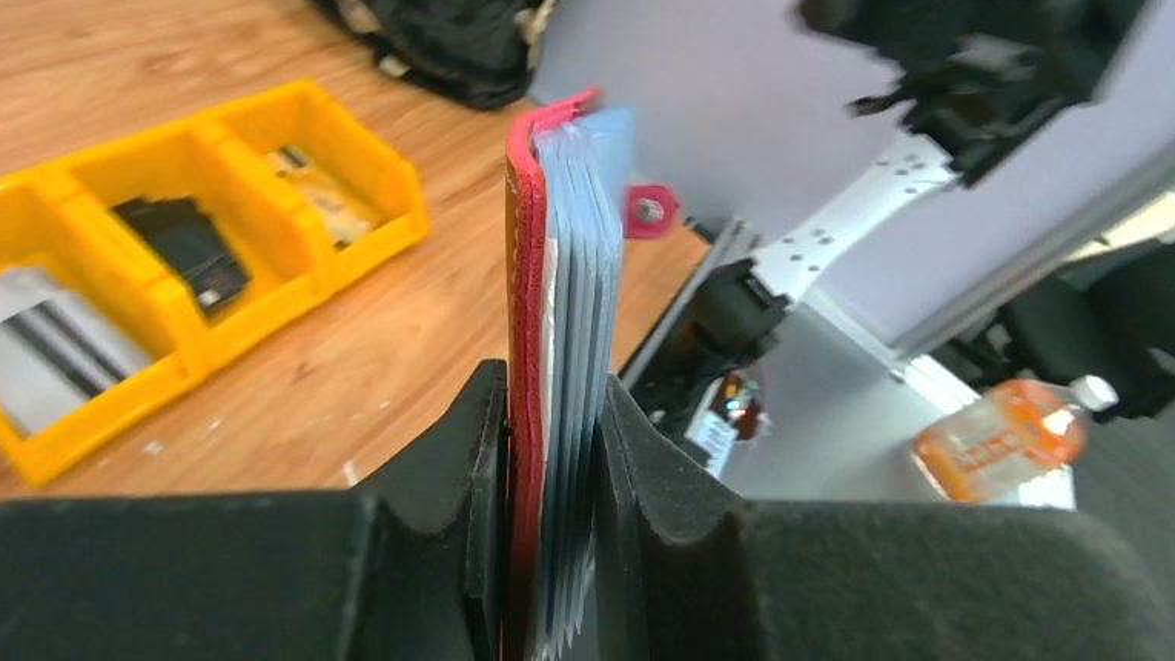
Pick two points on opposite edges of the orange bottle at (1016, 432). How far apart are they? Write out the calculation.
Physical span ≈ 9.7 cm
Edge pixels: (995, 386), (1037, 475)
Apparent span = sqrt((1037 - 995)^2 + (475 - 386)^2) = 98 px
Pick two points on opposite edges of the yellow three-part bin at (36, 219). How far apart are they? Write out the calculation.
Physical span ≈ 18.6 cm
Edge pixels: (91, 148), (229, 362)
Apparent span = sqrt((229 - 91)^2 + (362 - 148)^2) = 255 px
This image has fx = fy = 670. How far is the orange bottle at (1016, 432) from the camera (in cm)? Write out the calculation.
Distance = focal length * physical span / apparent span = 670 * 9.7 / 98 = 66.3 cm
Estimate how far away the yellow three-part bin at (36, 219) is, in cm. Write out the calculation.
Distance = focal length * physical span / apparent span = 670 * 18.6 / 255 = 48.9 cm
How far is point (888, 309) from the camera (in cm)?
88.5
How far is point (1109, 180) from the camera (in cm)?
68.7
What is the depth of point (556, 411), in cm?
10.1
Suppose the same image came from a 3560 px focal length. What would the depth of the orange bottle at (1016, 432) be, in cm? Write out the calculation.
Distance = focal length * physical span / apparent span = 3560 * 9.7 / 98 = 352.4 cm
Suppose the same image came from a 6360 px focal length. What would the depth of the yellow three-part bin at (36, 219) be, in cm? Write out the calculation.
Distance = focal length * physical span / apparent span = 6360 * 18.6 / 255 = 463.9 cm
